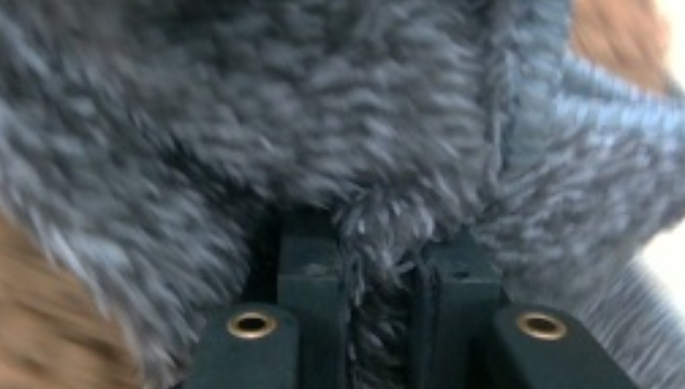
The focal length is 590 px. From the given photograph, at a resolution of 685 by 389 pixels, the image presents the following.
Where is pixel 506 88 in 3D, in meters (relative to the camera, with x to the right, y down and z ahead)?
(0.027, -0.018, 0.100)

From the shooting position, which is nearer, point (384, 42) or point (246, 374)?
point (246, 374)

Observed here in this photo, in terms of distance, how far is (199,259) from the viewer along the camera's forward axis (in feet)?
0.314

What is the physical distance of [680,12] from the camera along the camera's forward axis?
0.243 m

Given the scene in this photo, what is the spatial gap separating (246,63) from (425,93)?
3.0 cm

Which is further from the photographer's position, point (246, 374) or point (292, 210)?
point (292, 210)

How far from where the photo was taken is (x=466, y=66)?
0.318 feet

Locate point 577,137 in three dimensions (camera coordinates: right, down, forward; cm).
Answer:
(4.5, -1.1, 11.5)

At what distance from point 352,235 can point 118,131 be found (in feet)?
0.136

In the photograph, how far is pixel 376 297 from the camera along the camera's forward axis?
9.4cm

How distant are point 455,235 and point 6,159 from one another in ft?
0.233

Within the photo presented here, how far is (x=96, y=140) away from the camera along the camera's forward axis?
93mm

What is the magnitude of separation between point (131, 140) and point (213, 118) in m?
0.014

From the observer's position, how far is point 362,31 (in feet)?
0.314

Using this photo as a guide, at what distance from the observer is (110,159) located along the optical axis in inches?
3.67

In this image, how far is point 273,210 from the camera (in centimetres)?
10.3

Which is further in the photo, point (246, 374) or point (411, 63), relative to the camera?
point (411, 63)

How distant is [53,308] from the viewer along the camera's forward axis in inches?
4.22

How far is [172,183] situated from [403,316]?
43 millimetres

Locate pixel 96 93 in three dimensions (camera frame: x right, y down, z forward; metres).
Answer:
(-0.040, -0.016, 0.093)

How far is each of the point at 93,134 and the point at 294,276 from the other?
4.1 cm
